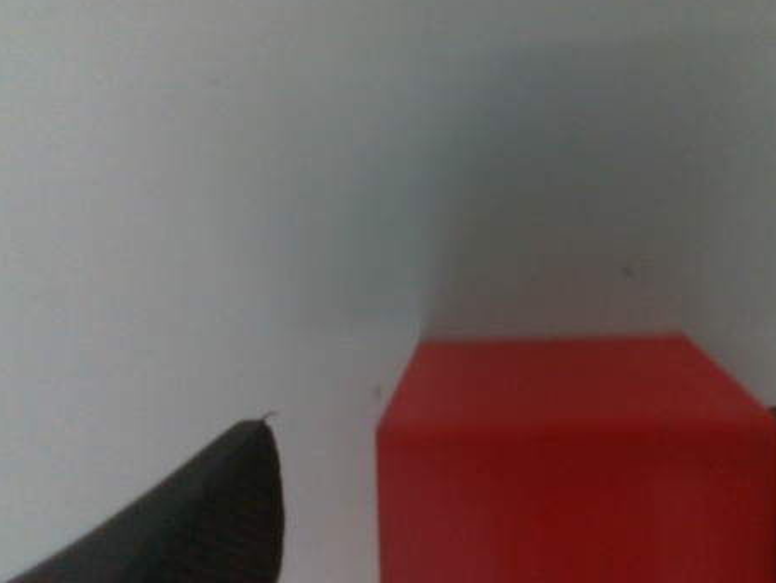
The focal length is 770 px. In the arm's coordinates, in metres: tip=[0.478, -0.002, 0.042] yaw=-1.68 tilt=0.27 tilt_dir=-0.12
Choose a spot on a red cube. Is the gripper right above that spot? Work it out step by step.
Red cube: pixel (574, 463)
Going straight down, the gripper lands at: (522, 464)
Gap right in the image ≈ 0.006 m
Gap up in the image ≈ 0.006 m
Image right, in the arm's axes = (cos(yaw), sin(yaw)) = (cos(-1.68), sin(-1.68)) = (-0.109, -0.994)
Image up, in the arm's axes = (-sin(yaw), cos(yaw)) = (0.994, -0.109)
Move = gap right × image right + gap up × image up = 0.006 × (-0.109, -0.994) + 0.006 × (0.994, -0.109) = (0.005, -0.007) m
New position = tip + move = (0.478, -0.002) + (0.005, -0.007) = (0.483, -0.009) m
Distance to move = √(0.005² + (-0.007)²) = 0.009 m
Lined up (within 0.02 m)? 0.009 < 0.02, so yes
